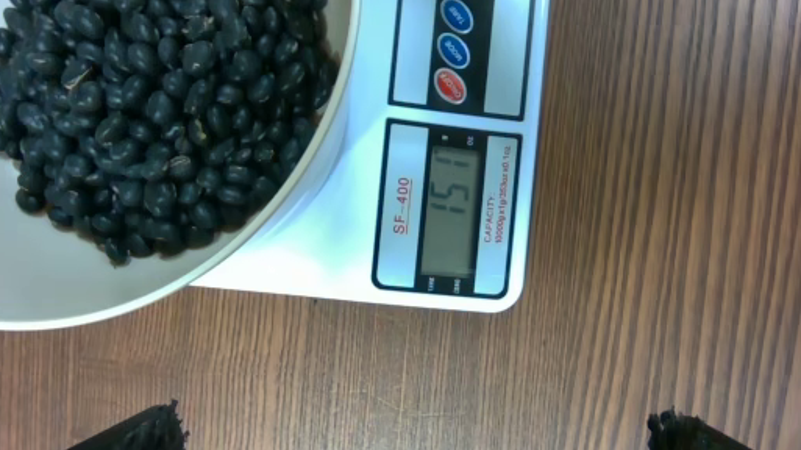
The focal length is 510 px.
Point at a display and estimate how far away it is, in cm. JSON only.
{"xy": [448, 233], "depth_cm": 20.4}
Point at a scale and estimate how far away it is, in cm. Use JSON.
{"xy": [406, 235], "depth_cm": 20.2}
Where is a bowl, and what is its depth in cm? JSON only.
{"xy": [21, 277], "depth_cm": 15.0}
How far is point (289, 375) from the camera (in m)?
0.223
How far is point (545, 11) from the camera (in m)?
0.204
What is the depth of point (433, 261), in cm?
20.4
